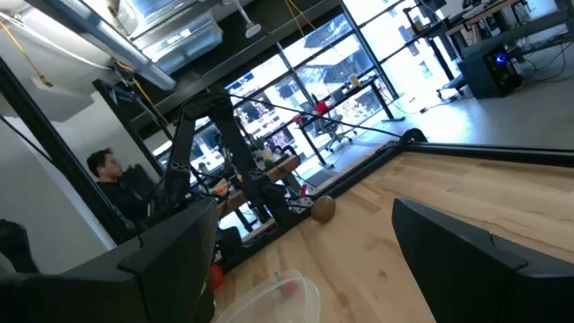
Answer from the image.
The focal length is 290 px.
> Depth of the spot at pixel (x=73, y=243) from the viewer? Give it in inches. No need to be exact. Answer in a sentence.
In this image, the depth of the spot at pixel (x=73, y=243) is roughly 120 in.
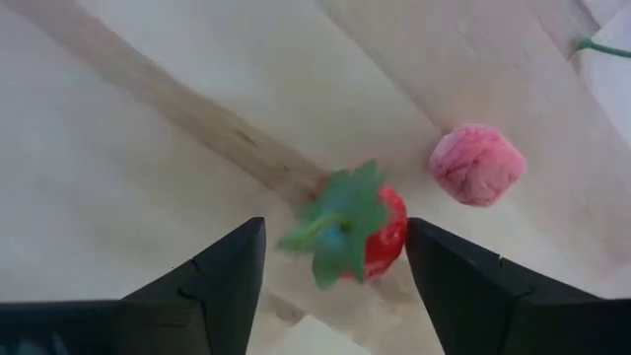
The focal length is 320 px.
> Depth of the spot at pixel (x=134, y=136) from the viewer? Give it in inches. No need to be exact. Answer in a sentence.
In this image, the depth of the spot at pixel (x=134, y=136) is roughly 4 in.
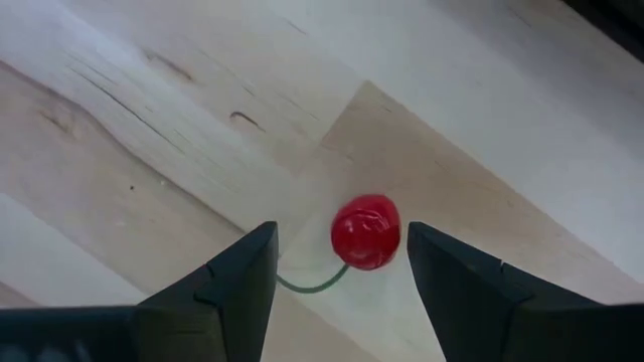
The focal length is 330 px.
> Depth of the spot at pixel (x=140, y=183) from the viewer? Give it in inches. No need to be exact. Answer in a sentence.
In this image, the depth of the spot at pixel (x=140, y=183) is roughly 5 in.
